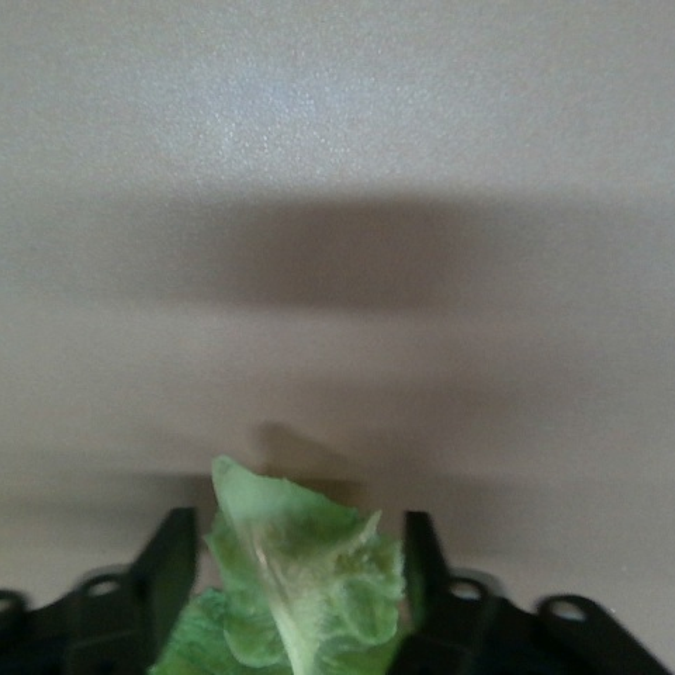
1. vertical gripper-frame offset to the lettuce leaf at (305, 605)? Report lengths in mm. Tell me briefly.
12 millimetres down in the tool frame.
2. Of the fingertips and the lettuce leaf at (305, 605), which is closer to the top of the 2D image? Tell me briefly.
The fingertips are closer to the top edge than the lettuce leaf at (305, 605).
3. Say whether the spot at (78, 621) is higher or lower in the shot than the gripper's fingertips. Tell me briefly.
The spot at (78, 621) is lower in the shot.
